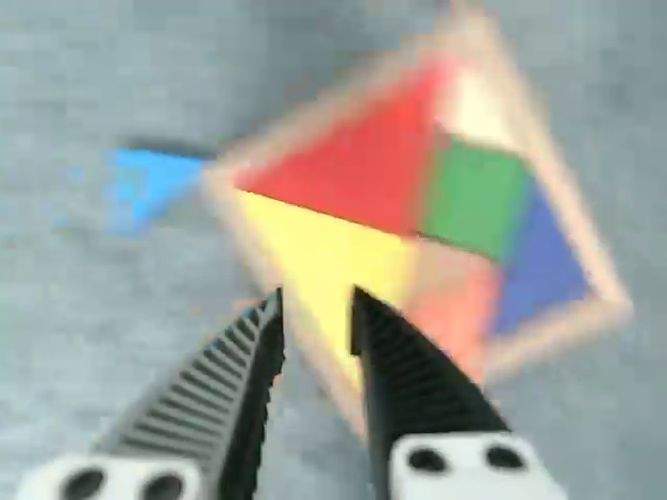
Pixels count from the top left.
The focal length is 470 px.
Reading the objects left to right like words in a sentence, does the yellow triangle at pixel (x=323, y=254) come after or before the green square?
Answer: before
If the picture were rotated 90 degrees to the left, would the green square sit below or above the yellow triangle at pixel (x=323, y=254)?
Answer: above
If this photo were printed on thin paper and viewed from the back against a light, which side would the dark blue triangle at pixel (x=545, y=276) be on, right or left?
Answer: left
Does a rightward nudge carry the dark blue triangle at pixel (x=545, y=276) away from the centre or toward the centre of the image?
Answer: away from the centre
